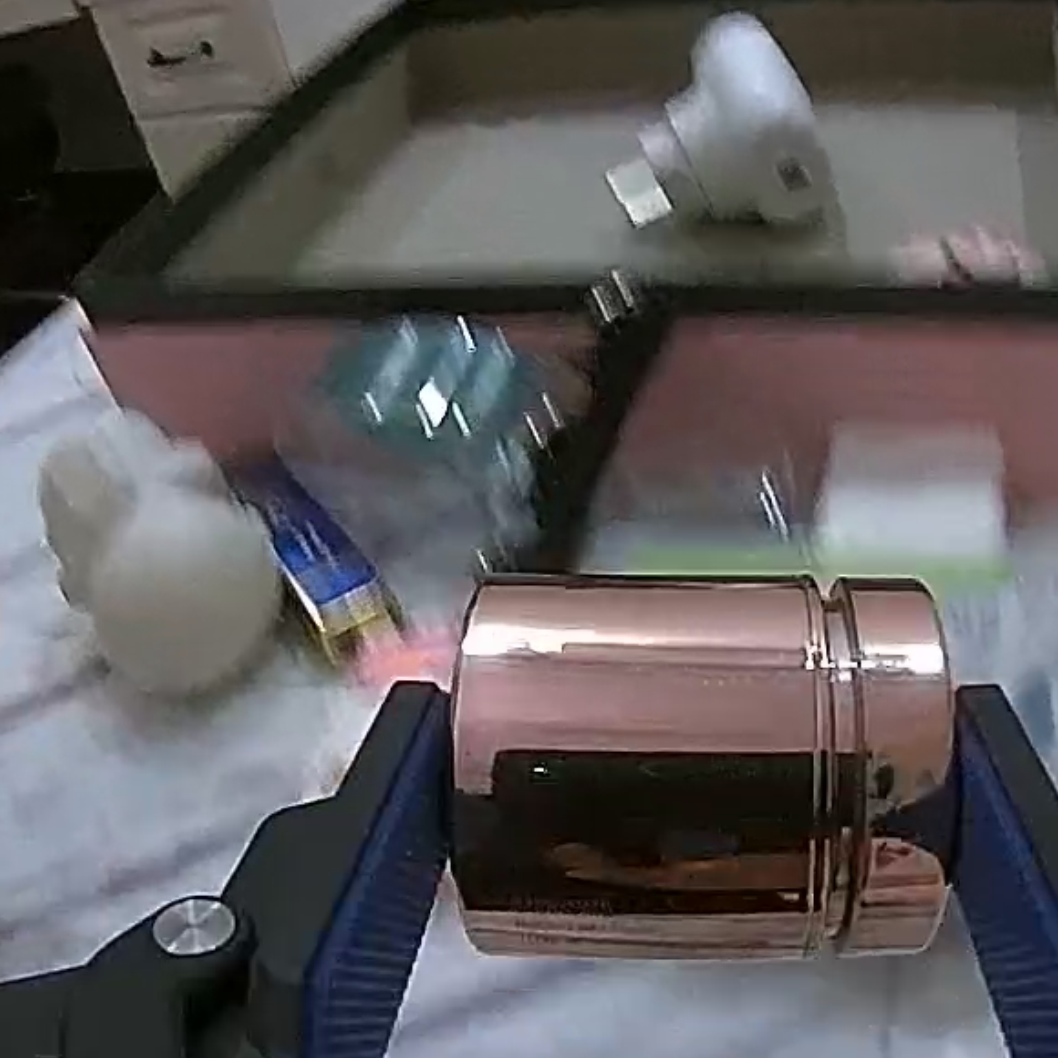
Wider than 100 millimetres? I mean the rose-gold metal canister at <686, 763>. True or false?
False.
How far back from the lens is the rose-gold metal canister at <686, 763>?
Around 0.102 metres.
